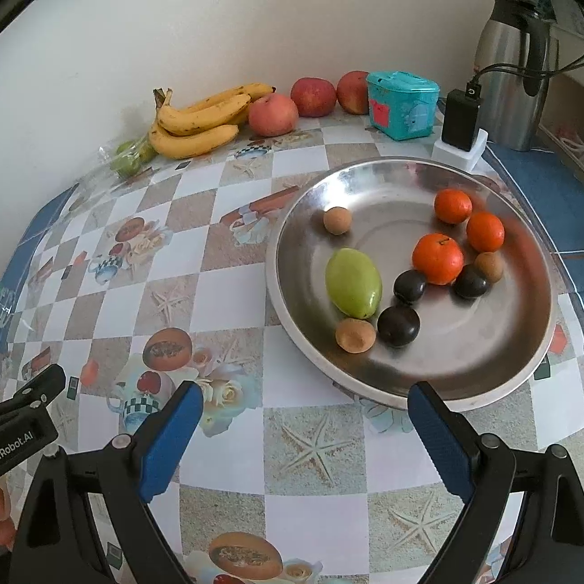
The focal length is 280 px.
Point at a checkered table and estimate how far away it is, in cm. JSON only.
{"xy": [314, 503], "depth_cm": 14.5}
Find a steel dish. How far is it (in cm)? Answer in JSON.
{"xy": [395, 180], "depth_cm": 24.4}
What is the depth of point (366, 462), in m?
0.153
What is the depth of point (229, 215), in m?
0.275
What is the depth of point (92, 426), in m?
0.186
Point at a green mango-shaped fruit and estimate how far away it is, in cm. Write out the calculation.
Location: (353, 283)
Edge pixels: (325, 283), (382, 283)
Size in pixels = 382 − 325 = 57 px
Real size ≈ 3.8 cm
Depth = focal length × real size / size in pixels = 280 × 3.8 / 57 = 18.7 cm
